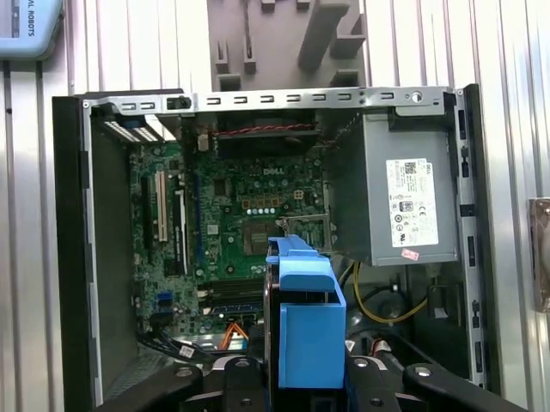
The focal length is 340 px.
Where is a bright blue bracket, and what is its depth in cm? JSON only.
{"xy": [312, 341], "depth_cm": 10.7}
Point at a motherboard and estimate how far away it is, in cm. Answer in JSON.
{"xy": [207, 212], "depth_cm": 43.1}
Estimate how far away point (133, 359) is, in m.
0.402
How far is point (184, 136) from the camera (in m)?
0.391
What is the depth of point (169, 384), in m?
0.101
